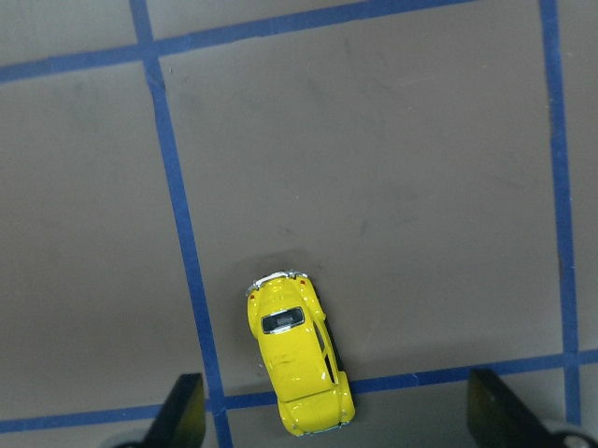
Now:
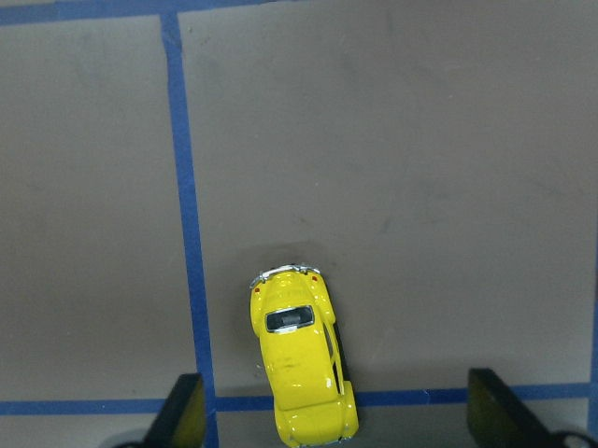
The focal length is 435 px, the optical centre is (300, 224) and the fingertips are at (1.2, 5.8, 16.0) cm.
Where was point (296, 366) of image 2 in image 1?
[291, 362]
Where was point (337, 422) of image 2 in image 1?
[335, 409]
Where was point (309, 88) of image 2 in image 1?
[282, 112]
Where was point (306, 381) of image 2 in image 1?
[303, 374]
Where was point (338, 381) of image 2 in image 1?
[332, 372]
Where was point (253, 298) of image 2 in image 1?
[249, 304]
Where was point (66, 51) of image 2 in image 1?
[62, 100]
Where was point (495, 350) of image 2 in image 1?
[475, 332]
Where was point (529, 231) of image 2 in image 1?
[494, 221]
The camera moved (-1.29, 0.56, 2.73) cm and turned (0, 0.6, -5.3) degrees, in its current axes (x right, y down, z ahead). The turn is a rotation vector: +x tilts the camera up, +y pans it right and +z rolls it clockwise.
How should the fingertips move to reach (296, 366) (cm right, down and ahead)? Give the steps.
In image 1: (291, 362)
Lens distortion: small
Corrected for the turn = (291, 362) rotated by (0, -0.6, 5.3) degrees = (274, 360)
Parallax in x = 274 - 296 = -22 px
Pixels from centre = 274 - 300 = -26 px
Depth = (focal length * move right - pixels from centre * move ahead) / parallax = (435 * (-1.29) - (-26) * 2.73) / (-22) = (-561.15 - (-70.98)) / (-22) = -490.17 / (-22) = 22.3 cm
Right of the camera = (x - centre x) * depth / focal length = (296 - 300) * 22.3 / 435 = -0.2 cm
Down from the camera = (y - centre y) * depth / focal length = (366 - 224) * 22.3 / 435 = 7.3 cm
From the fingertips = (right, down, depth) - fingertips = (-0.2, 7.3, 22.3) - (1.2, 5.8, 16.0) = (-1.4, 1.5, 6.3) cm
Between the fingers? no
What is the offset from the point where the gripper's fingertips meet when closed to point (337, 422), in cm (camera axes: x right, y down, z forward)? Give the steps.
In image 1: (335, 409)
Lens distortion: small
Corrected for the turn = (335, 409) rotated by (0, -0.6, 5.3) degrees = (313, 411)
Parallax in x = 313 - 337 = -24 px
Pixels from centre = 313 - 300 = 13 px
Depth = (focal length * move right - pixels from centre * move ahead) / parallax = (435 * (-1.29) - 13 * 2.73) / (-24) = (-561.15 - 35.49) / (-24) = -596.64 / (-24) = 24.9 cm
Right of the camera = (x - centre x) * depth / focal length = (337 - 300) * 24.9 / 435 = 2.1 cm
Down from the camera = (y - centre y) * depth / focal length = (422 - 224) * 24.9 / 435 = 11.3 cm
From the fingertips = (right, down, depth) - fingertips = (2.1, 11.3, 24.9) - (1.2, 5.8, 16.0) = (0.9, 5.5, 8.9) cm
Between the fingers? no
